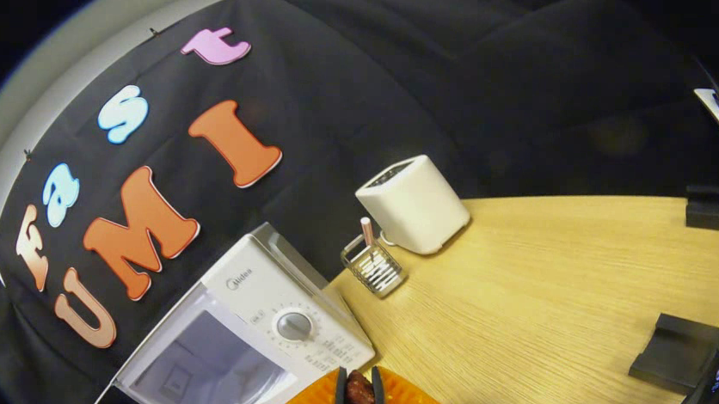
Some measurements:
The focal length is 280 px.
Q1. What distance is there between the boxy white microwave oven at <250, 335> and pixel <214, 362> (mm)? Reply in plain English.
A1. It comes to 289 millimeters.

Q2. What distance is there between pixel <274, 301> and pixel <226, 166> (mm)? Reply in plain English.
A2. It comes to 549 millimeters.

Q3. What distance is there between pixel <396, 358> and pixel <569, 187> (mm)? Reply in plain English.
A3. It comes to 698 millimeters.

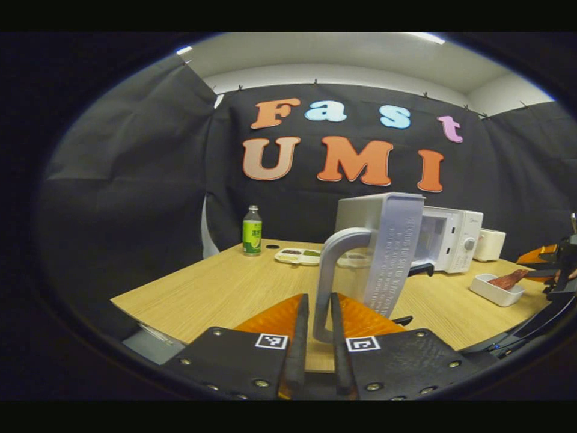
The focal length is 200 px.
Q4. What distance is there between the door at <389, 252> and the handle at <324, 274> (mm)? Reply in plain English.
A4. It comes to 52 millimeters.

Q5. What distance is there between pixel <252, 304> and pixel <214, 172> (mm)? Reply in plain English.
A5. It comes to 977 millimeters.

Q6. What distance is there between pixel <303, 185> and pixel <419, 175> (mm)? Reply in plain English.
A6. It comes to 633 millimeters.

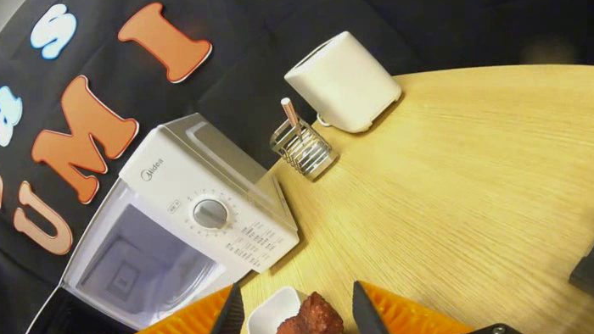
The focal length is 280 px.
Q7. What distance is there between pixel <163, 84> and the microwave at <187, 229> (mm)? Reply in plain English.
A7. It comes to 532 millimeters.

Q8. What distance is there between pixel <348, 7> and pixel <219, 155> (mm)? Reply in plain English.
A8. It comes to 668 millimeters.

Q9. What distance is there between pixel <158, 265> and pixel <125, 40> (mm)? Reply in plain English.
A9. It comes to 685 millimeters.

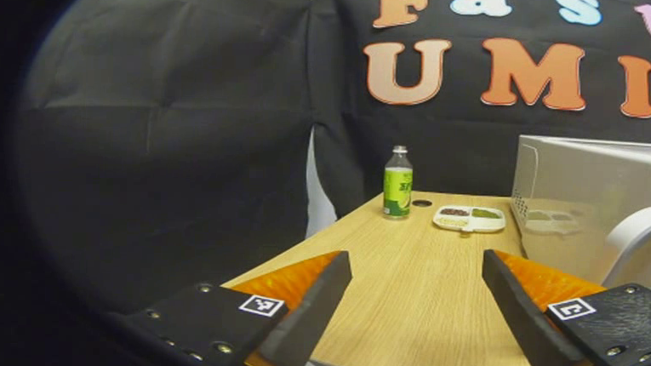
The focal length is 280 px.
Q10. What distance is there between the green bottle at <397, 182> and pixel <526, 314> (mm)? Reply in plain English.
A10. It comes to 518 millimeters.

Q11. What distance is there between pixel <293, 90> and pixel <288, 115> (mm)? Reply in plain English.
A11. It comes to 115 millimeters.

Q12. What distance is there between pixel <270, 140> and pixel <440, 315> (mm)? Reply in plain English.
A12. It comes to 838 millimeters.

